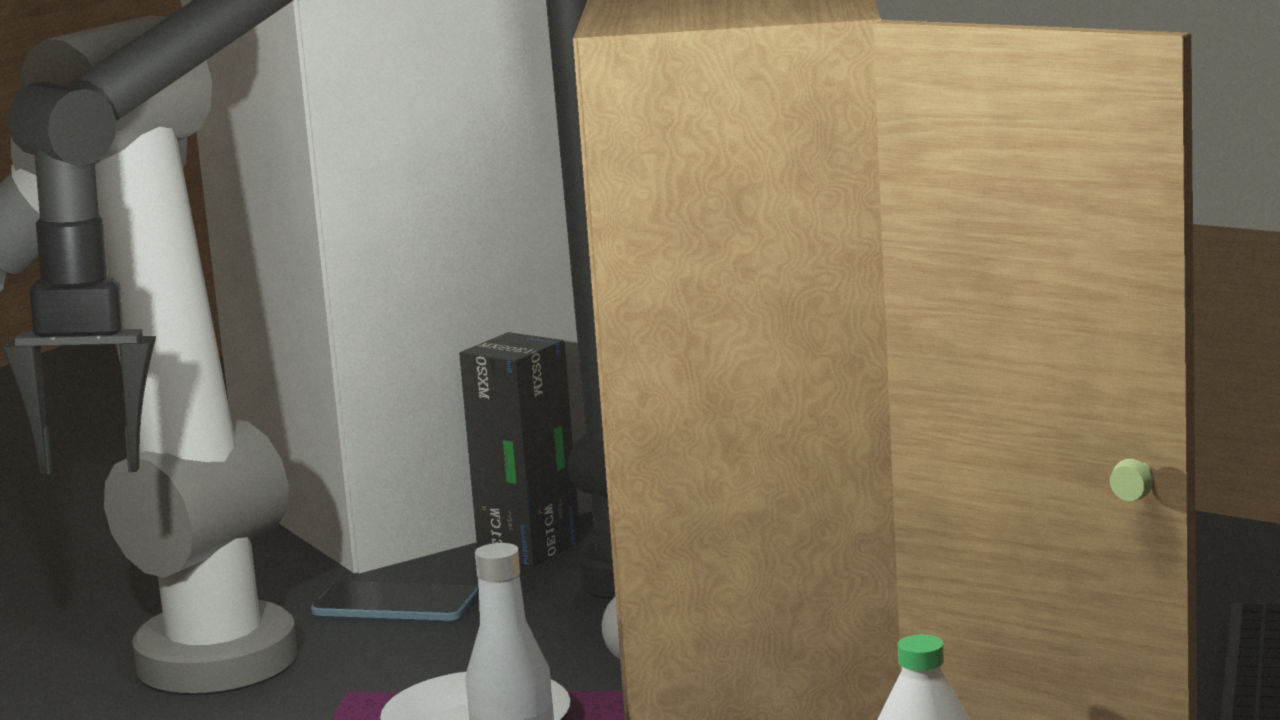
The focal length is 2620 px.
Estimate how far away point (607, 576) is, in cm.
233.6
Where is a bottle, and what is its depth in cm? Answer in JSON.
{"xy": [505, 646], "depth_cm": 182.2}
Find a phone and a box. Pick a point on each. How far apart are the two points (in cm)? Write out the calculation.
Phone: at (395, 601), depth: about 235.5 cm
Box: at (520, 444), depth: about 240.6 cm
Gap across the image: about 17.8 cm
Depth gap = 240.6 - 235.5 = 5.1 cm
Distance = sqrt(gap across the image^2 + depth gap^2) = sqrt(17.8^2 + 5.1^2) = 18.5 cm
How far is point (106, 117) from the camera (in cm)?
191.2
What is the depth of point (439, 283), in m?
2.43
